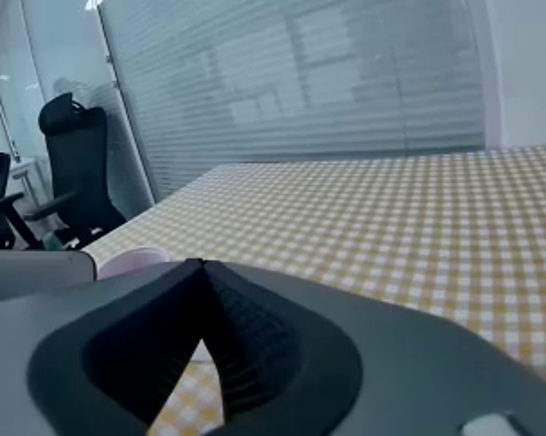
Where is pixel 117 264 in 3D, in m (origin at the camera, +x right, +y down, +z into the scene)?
(-0.145, 0.053, 0.242)

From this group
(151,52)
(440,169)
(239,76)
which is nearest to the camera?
(440,169)

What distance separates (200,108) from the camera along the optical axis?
2.332 feet

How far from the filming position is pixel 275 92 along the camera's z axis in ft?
1.91

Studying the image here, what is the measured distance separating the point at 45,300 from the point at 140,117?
3.215 feet

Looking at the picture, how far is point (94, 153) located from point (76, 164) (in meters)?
0.15

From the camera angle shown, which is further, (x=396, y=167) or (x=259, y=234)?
(x=396, y=167)

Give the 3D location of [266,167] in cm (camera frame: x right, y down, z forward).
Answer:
(-1.2, -11.2, 61.5)

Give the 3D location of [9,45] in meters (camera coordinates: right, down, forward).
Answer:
(-2.250, -1.352, 1.299)

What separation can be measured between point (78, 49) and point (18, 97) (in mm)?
1673

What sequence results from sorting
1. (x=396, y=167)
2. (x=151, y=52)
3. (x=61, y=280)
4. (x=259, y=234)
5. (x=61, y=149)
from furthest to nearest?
(x=61, y=149) > (x=151, y=52) > (x=396, y=167) > (x=259, y=234) > (x=61, y=280)

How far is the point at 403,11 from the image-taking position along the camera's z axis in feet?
1.26

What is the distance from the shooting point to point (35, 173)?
217.9 cm

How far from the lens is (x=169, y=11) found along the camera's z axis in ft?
1.88

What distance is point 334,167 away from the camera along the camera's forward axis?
53.0cm

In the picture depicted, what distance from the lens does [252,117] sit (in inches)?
25.51

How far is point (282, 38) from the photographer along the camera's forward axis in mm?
503

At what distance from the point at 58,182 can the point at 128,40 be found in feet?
2.76

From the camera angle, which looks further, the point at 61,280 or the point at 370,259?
the point at 370,259

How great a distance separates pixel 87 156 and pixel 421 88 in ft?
3.94

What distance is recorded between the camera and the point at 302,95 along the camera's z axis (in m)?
0.56

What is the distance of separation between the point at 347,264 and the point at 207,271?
0.728 feet

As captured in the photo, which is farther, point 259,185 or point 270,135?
point 270,135
